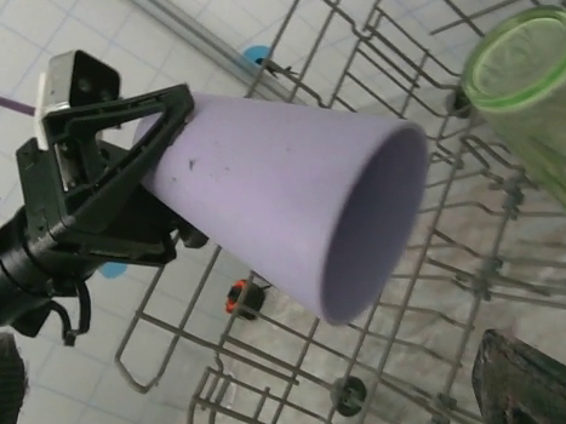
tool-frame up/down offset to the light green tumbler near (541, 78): 20 millimeters up
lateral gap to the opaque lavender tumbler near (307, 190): 21 millimeters right
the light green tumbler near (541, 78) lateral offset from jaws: 143 millimeters right
